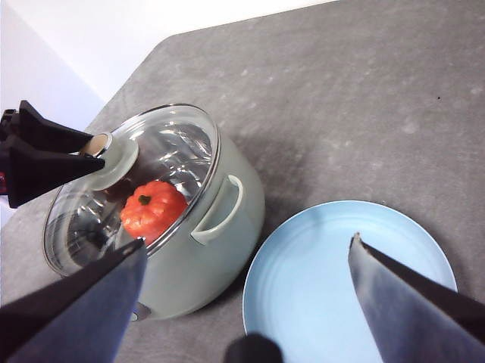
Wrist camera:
How much more forward travel do the fingers need to be level with the plate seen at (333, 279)? Reply in plain English.
The plate lies ahead of the gripper tips, along the gripper axis, by 17.9 cm.
Distance the end effector must still advance to draw level with the pumpkin? Reply in plain English.
Depth-wise, along the approach, the pumpkin lies in front of the fingers by 24.0 cm.
What depth would a depth sensor at the camera report for the lid? Reply in plain English.
The lid sits 47.0 cm from the camera.
Work out how much the end effector should move sideways and vertically to point at the plate. Reply in plain English.
The in-plane displacement between the gripper axis and the plate amounts to 8.9 cm right and 15.2 cm down.
gripper to the lid: go left or go right? Reply in plain English.
Relative to my fingers, the lid is on my left.
How far does the pumpkin sit to either side of the jaws? Reply in plain English.
Measured sideways from the fingers, the position of the pumpkin is 10.8 cm left.
